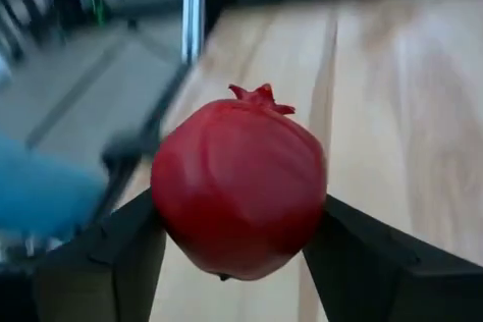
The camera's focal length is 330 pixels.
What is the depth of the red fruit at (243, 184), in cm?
8.2
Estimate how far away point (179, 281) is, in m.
0.18
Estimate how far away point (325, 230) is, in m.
0.08
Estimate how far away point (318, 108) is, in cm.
25.8
